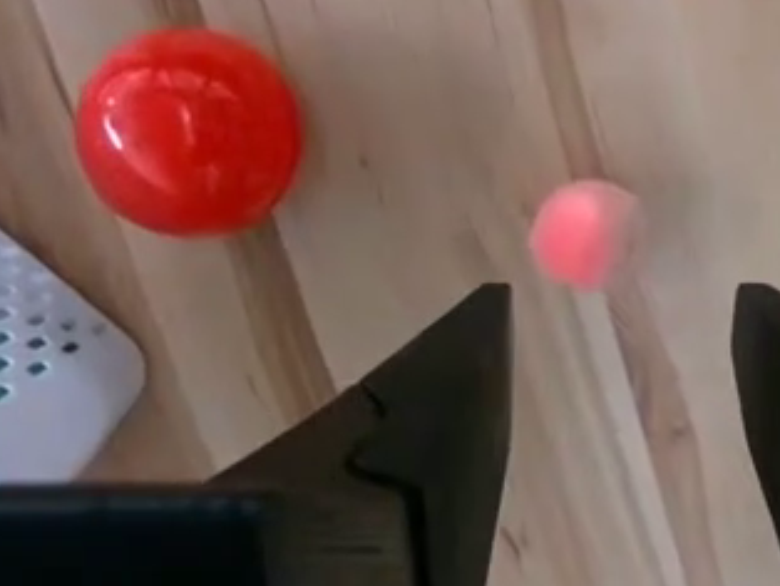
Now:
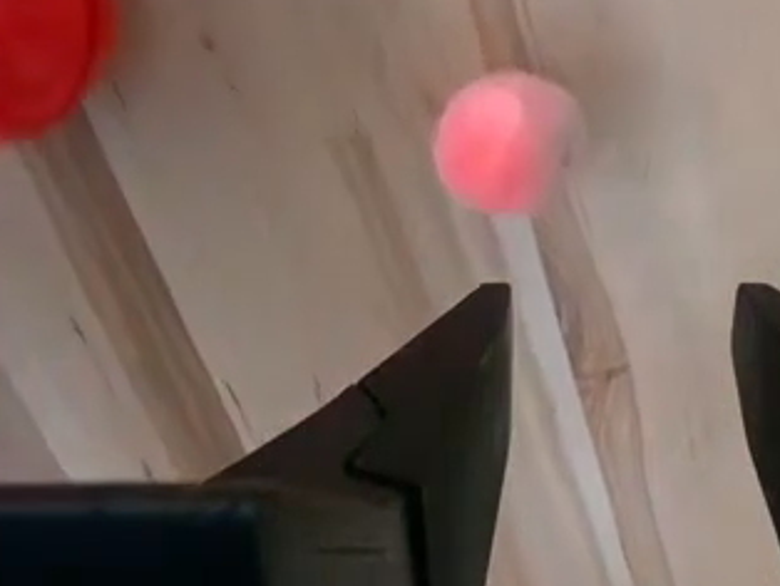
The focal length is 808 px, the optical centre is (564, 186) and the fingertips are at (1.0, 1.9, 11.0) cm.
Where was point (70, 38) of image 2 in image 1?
[280, 156]
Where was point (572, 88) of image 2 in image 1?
[635, 191]
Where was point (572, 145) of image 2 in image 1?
[637, 234]
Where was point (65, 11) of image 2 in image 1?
[278, 137]
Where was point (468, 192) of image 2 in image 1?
[554, 272]
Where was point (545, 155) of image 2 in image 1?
[615, 241]
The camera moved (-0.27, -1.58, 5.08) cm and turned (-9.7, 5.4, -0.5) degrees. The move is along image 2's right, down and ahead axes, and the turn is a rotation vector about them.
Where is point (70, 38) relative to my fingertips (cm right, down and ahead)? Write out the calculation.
In image 1: (280, 156)
Lens distortion: small
With the camera's turn undone = (280, 156) rotated by (9.7, -5.4, 0.5) degrees = (185, 10)
Disparity in x = 185 - 70 = 115 px
Pixels from centre = 185 - 564 = -379 px
Depth = (focal length * move right - pixels from centre * move ahead) / disparity = (808 * (-0.27) - (-379) * 5.08) / 115 = (-218.16 - (-1925.32)) / 115 = 1707.16 / 115 = 14.8 cm
Right of the camera = (x - centre x) * depth / focal length = (70 - 564) * 14.8 / 808 = -9.0 cm
Down from the camera = (y - centre y) * depth / focal length = (38 - 186) * 14.8 / 808 = -2.7 cm
Offset = (right, down, depth) - fingertips = (-9.0, -2.7, 14.8) - (1.0, 1.9, 11.0) = (-10.0, -4.6, 3.8) cm
Between the fingers? no
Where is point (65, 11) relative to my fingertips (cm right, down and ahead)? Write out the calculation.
In image 1: (278, 137)
Lens distortion: small
With the camera's turn undone = (278, 137) rotated by (9.7, -5.4, 0.5) degrees = (181, -11)
Disparity in x = 181 - 65 = 116 px
Pixels from centre = 181 - 564 = -383 px
Depth = (focal length * move right - pixels from centre * move ahead) / disparity = (808 * (-0.27) - (-383) * 5.08) / 116 = (-218.16 - (-1945.64)) / 116 = 1727.48 / 116 = 14.9 cm
Right of the camera = (x - centre x) * depth / focal length = (65 - 564) * 14.9 / 808 = -9.2 cm
Down from the camera = (y - centre y) * depth / focal length = (11 - 186) * 14.9 / 808 = -3.2 cm
Offset = (right, down, depth) - fingertips = (-9.2, -3.2, 14.9) - (1.0, 1.9, 11.0) = (-10.2, -5.1, 3.9) cm
Between the fingers? no
